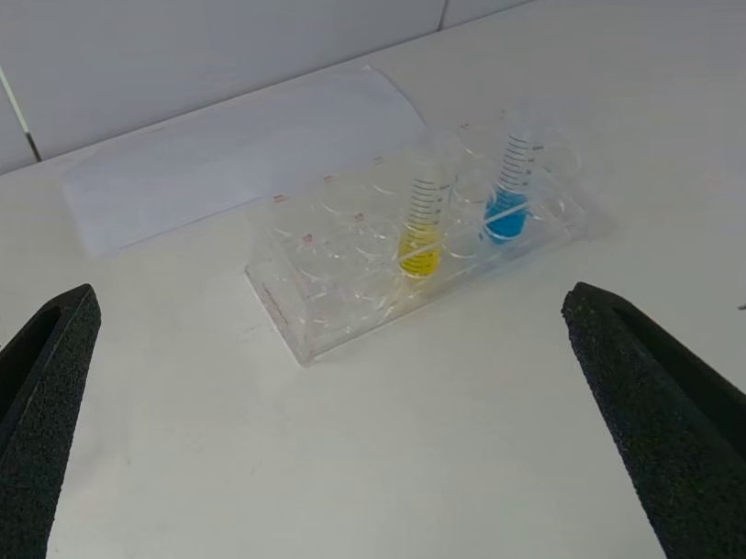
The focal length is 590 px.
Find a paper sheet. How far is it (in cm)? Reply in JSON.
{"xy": [170, 175], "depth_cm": 47.2}
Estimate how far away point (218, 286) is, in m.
0.427
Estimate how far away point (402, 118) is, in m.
0.518
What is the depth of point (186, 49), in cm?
47.0
